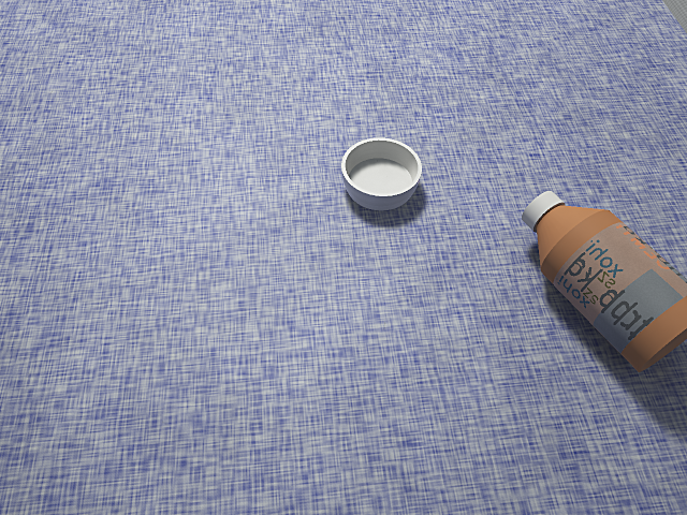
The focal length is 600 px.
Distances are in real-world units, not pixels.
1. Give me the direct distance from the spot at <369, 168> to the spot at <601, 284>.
8 inches
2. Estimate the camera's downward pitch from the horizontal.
55 degrees
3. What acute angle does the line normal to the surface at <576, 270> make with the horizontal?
27 degrees
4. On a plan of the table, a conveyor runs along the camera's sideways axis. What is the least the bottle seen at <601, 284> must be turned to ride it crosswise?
33 degrees
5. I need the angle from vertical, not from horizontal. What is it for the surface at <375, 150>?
10 degrees
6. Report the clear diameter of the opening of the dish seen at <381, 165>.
2 inches
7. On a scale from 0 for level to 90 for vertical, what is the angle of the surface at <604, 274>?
42 degrees
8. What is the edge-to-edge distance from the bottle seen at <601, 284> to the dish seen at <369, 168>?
3 inches
